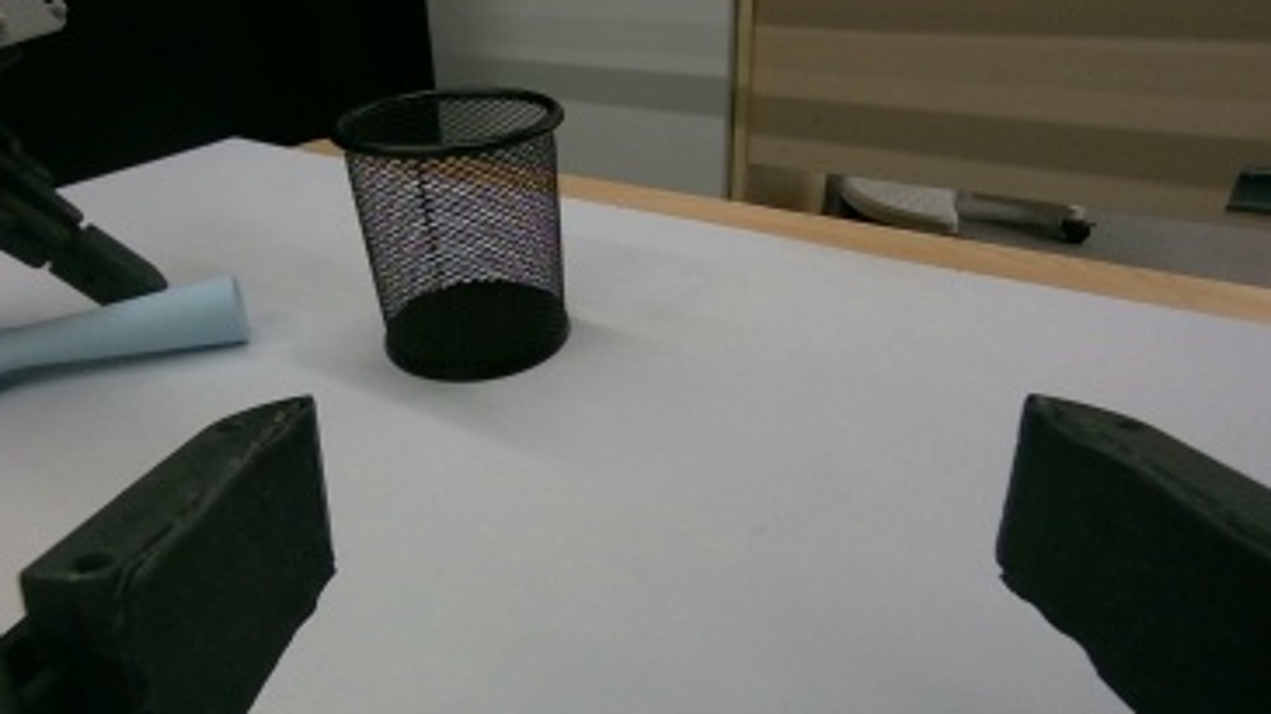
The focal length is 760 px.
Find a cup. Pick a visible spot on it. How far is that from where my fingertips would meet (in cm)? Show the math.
Where the fingertips would meet: pixel (656, 436), depth ≈ 11.2 cm
Cup: pixel (447, 148), depth ≈ 26.3 cm
Ahead = object depth - fingertip depth = 26.3 - 11.2 = 15.1 cm
Right of the fingertips ≈ -6.0 cm
Down from the fingertips ≈ -8.9 cm
Distance = √(ahead² + right² + down²) = √(15.1² + (-6.0)² + (-8.9)²) = 18.5 cm
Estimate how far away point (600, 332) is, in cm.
34.6
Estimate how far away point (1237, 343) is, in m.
0.314
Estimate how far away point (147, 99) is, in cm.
134.1
